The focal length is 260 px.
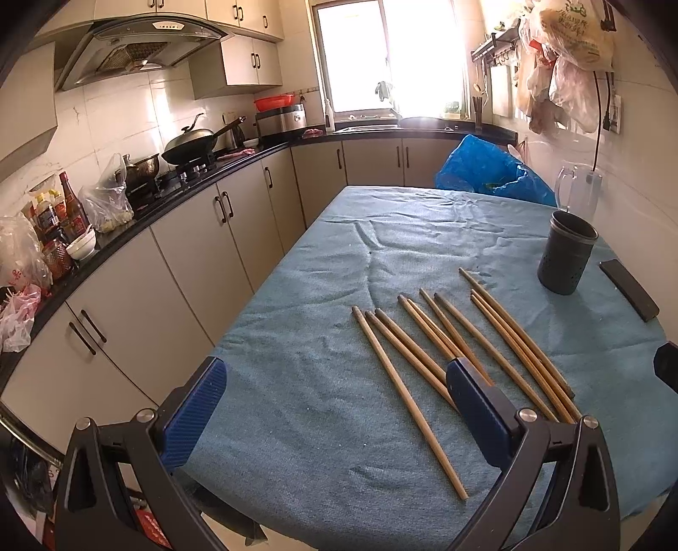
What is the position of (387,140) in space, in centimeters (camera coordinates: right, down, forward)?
(30.4, -84.3, 135.6)

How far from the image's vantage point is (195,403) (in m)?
0.078

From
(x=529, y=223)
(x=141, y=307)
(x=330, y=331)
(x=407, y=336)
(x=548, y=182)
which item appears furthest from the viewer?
(x=548, y=182)

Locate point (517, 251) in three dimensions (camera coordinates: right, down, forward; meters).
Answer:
(0.312, -0.055, 0.368)

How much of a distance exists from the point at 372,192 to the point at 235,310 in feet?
2.993

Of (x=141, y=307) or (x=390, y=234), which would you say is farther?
(x=141, y=307)

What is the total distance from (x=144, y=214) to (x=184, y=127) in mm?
681

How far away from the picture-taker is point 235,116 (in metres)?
1.643

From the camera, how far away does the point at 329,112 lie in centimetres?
161.4

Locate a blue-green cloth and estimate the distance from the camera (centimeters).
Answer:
(331, 407), 21.1 centimeters

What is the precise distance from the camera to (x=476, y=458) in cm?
15.0

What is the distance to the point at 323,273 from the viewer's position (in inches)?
14.79

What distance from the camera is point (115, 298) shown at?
584 mm

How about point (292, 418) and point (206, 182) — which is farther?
point (206, 182)

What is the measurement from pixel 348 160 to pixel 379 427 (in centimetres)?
158.4

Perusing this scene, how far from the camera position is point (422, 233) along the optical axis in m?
0.440

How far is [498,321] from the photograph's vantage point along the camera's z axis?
0.259 m

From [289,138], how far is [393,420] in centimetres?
174.5
